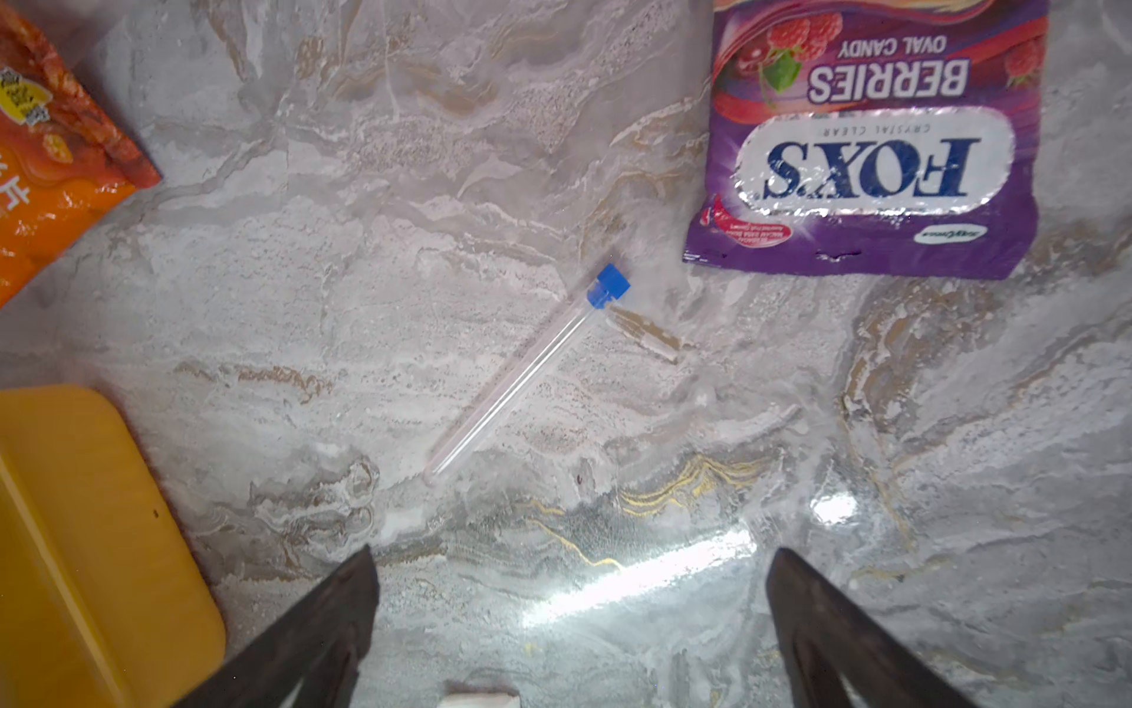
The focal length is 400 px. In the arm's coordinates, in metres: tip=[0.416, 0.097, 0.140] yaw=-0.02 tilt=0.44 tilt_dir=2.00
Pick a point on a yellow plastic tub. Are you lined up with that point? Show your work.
Yellow plastic tub: pixel (112, 630)
Where the gripper would land: (614, 429)
Error right in the picture ≈ -0.280 m
Error up in the picture ≈ -0.111 m
Picture right, in the arm's axes = (cos(yaw), sin(yaw)) = (cos(-0.02), sin(-0.02)) = (1.000, -0.020)
Picture up, in the arm's axes = (-sin(yaw), cos(yaw)) = (0.020, 1.000)
Move = error right * picture right + error up * picture up = -0.280 * (1.000, -0.020) + (-0.111) * (0.020, 1.000) = (-0.282, -0.105) m
New position = tip + move = (0.416, 0.097) + (-0.282, -0.105) = (0.134, -0.008) m
Length of the move = sqrt((-0.282)^2 + (-0.105)^2) = 0.301 m
Lined up (within 0.02 m)? 0.301 >= 0.02, so no
